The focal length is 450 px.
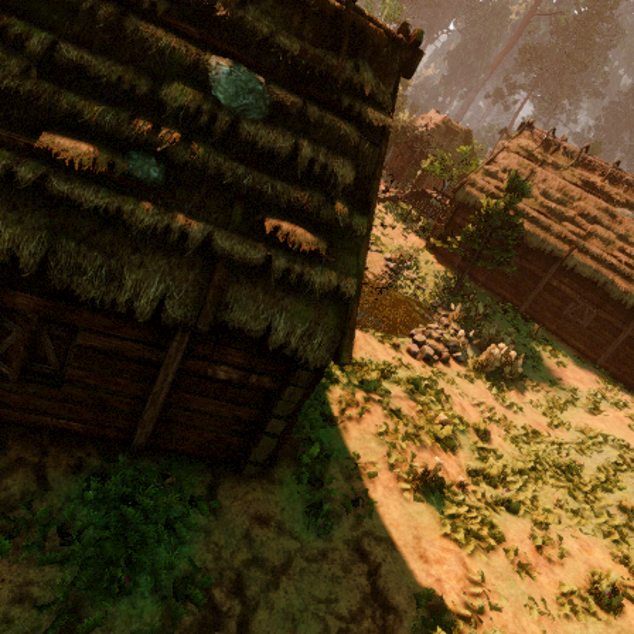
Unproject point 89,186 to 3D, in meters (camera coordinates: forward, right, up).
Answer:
(5.74, -2.83, 1.66)

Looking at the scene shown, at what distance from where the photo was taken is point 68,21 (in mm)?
6031

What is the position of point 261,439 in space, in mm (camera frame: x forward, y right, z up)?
(7907, -914, -2032)

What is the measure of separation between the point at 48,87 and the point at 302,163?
3.46 metres

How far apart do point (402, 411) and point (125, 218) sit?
8.40 metres

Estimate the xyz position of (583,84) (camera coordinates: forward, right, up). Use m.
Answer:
(62.94, 40.00, 34.88)

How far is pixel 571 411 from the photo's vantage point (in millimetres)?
15613

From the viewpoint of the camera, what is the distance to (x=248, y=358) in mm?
7387

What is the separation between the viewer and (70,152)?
5630mm

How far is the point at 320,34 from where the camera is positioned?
7673 mm

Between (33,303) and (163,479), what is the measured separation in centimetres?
344

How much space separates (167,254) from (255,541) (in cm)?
478

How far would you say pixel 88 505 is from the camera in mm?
6998

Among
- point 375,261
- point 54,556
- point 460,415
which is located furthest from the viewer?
point 375,261

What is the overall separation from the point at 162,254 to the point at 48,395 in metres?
3.10

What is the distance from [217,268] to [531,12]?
257ft

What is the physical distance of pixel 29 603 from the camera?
5843 mm

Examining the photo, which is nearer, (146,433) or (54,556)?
(54,556)

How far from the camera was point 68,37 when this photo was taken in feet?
19.8

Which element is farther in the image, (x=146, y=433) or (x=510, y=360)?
(x=510, y=360)

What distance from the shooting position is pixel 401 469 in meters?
9.92

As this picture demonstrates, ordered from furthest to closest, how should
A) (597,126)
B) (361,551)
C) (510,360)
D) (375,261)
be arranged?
(597,126)
(375,261)
(510,360)
(361,551)

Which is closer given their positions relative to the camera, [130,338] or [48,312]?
[48,312]
